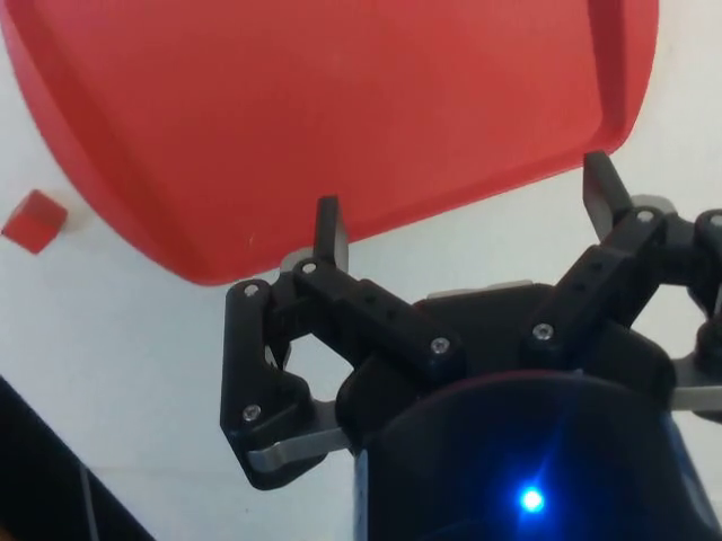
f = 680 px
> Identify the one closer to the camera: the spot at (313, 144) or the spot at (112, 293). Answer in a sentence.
Between the spot at (112, 293) and the spot at (313, 144), the nearer to the camera turns out to be the spot at (313, 144).
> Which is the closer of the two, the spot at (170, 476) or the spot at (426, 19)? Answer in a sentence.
Weighing the spot at (170, 476) against the spot at (426, 19) for camera distance, the nearer is the spot at (426, 19).
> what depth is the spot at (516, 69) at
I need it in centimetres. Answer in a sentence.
In camera coordinates, the spot at (516, 69) has a depth of 46cm.
